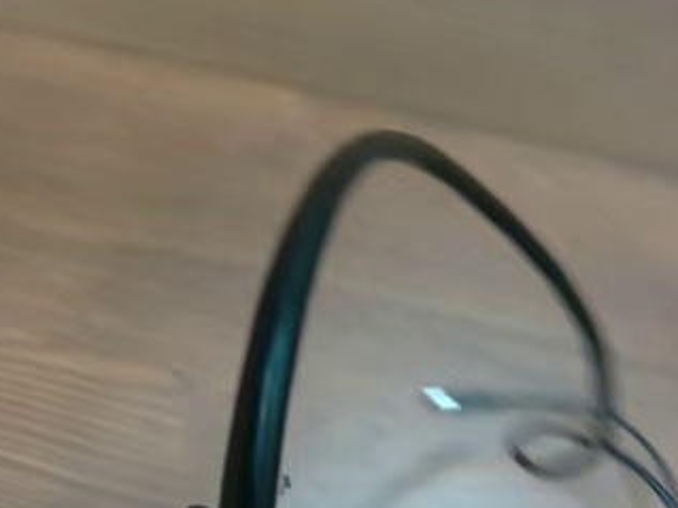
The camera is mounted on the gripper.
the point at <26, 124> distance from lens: 51.8 cm.
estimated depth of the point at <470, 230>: 52.1 cm.
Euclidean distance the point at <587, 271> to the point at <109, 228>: 34.2 cm.
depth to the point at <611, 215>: 54.3 cm.
